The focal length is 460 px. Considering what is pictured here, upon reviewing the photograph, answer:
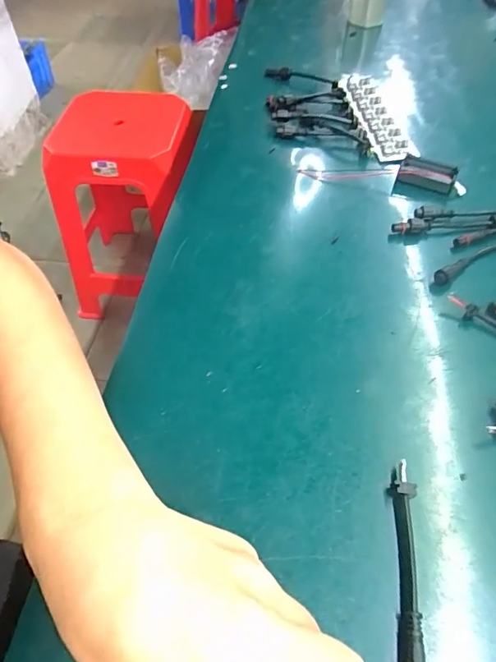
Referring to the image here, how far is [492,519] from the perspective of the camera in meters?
0.253

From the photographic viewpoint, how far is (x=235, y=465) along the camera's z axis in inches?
10.72

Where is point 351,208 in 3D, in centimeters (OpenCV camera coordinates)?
(9.6, -11.3, 42.2)

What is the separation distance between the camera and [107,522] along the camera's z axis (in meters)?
0.173

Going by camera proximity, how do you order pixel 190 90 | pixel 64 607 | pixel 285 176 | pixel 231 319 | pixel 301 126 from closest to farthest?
pixel 64 607 < pixel 231 319 < pixel 285 176 < pixel 301 126 < pixel 190 90

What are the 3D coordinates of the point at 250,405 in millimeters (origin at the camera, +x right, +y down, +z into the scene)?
(2, 48, 296)

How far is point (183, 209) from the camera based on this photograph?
411 mm

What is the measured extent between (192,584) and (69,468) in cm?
7.0

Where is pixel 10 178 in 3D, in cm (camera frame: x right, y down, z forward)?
(-87.9, -56.3, 168.8)

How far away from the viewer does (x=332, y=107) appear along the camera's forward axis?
520 mm

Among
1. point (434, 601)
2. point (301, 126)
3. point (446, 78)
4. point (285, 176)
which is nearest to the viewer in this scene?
point (434, 601)

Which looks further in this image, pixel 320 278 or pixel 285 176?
pixel 285 176

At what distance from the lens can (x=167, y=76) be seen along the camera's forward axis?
4.169 ft

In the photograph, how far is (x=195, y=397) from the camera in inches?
11.76

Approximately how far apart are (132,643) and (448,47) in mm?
752

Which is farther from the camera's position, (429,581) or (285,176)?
(285,176)

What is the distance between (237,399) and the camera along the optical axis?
299 mm

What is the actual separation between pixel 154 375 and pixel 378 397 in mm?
148

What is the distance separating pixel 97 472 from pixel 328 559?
132 mm

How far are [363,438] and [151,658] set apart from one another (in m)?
0.175

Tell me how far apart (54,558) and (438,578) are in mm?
188

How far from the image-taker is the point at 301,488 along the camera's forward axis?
0.263 meters

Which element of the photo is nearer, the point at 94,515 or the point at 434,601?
the point at 94,515
